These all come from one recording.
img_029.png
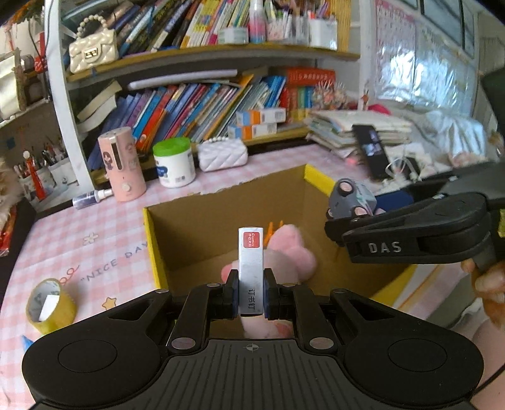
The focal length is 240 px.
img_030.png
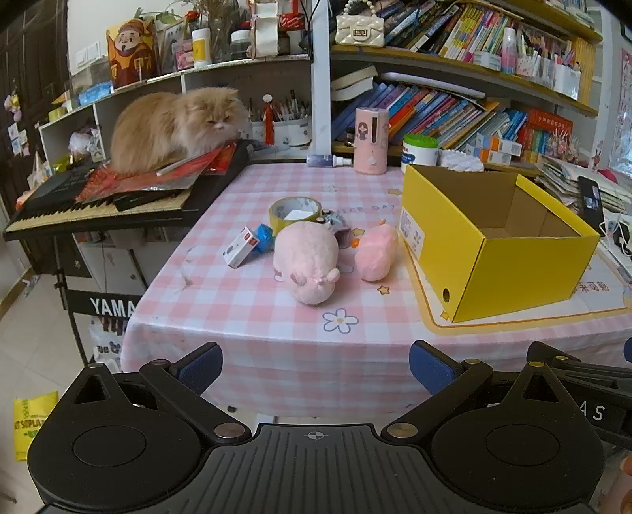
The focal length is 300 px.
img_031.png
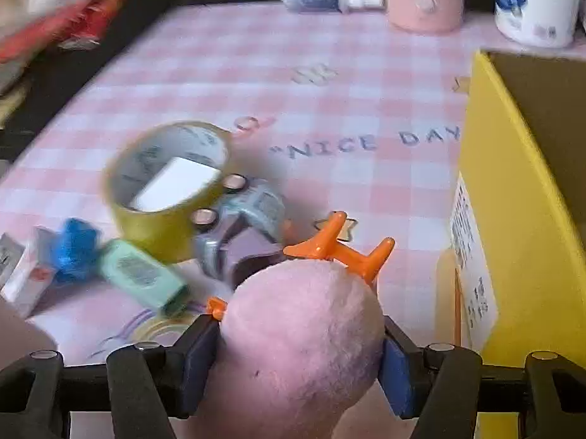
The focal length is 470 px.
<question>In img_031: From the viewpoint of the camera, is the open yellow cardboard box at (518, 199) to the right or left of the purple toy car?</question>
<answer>right</answer>
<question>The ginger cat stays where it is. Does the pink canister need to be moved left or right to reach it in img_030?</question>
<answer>left</answer>
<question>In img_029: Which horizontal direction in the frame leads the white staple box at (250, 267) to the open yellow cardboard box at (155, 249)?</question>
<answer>left</answer>
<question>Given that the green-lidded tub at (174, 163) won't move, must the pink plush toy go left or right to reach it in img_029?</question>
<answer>left</answer>
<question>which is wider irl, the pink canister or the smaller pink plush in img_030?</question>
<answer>the pink canister</answer>
